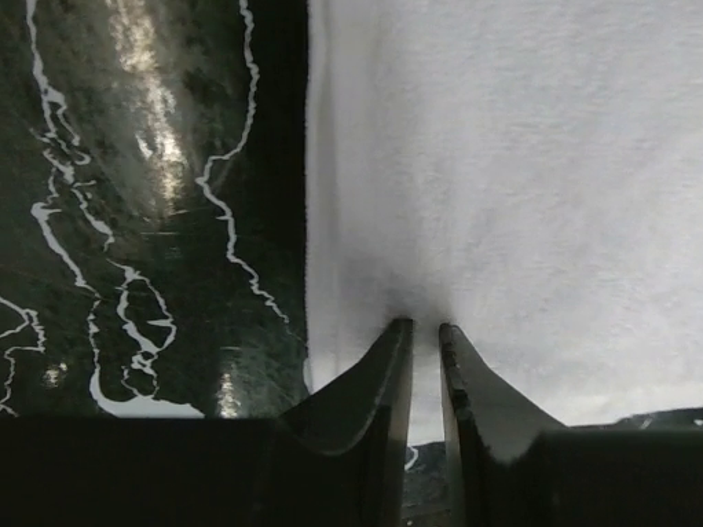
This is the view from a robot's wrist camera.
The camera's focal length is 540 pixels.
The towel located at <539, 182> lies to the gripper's right.
